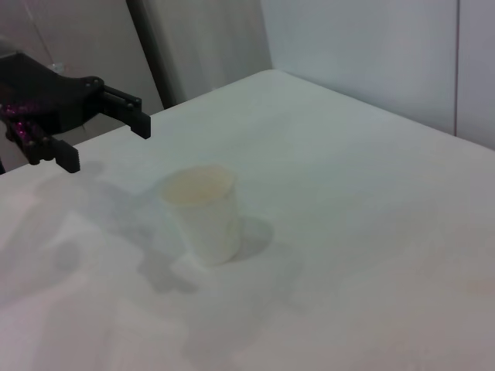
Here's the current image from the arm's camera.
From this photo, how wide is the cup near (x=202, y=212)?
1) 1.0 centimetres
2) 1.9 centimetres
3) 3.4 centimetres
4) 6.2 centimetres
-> 4
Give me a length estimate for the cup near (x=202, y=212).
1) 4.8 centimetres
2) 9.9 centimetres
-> 2
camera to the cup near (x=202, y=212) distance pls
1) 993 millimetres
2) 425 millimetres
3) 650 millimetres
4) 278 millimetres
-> 2
